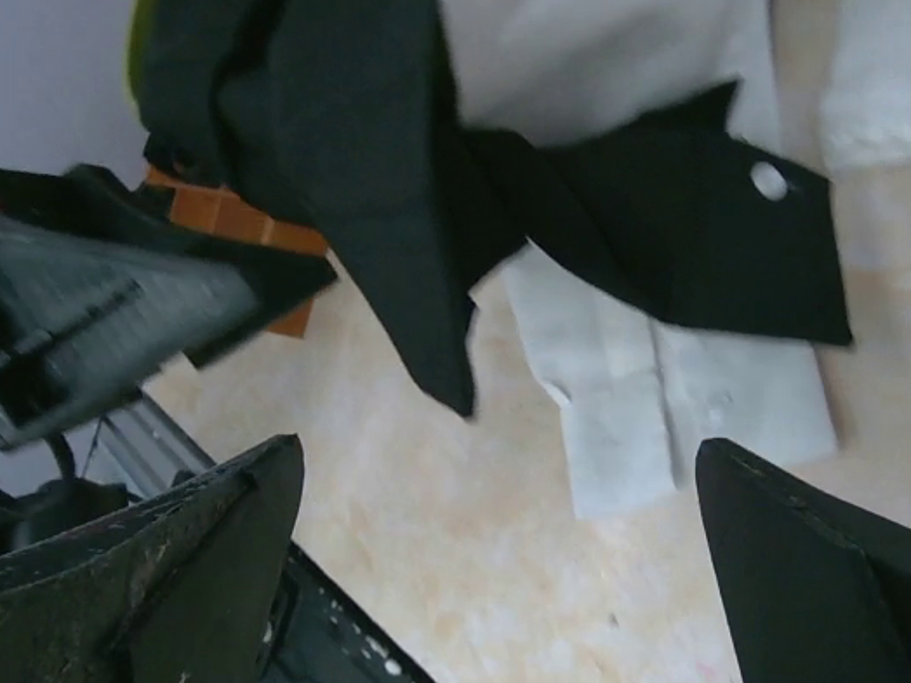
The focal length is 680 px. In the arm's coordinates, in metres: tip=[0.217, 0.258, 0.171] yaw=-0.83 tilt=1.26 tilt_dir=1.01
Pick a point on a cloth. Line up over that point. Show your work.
Cloth: at (296, 80)
Where the gripper would land: (766, 502)
Gap right in the picture ≈ -0.051 m
Gap up in the picture ≈ 0.105 m
Picture right, in the arm's axes = (cos(yaw), sin(yaw)) = (cos(-0.83), sin(-0.83)) = (0.675, -0.738)
Picture up, in the arm's axes = (-sin(yaw), cos(yaw)) = (0.738, 0.675)
Move = gap right × picture right + gap up × picture up = -0.051 × (0.675, -0.738) + 0.105 × (0.738, 0.675) = (0.043, 0.109) m
New position = tip + move = (0.217, 0.258) + (0.043, 0.109) = (0.260, 0.367) m
Distance to move = √(0.043² + 0.109²) = 0.117 m
Already lined up (within 0.02 m)? 0.117 ≥ 0.02, so no
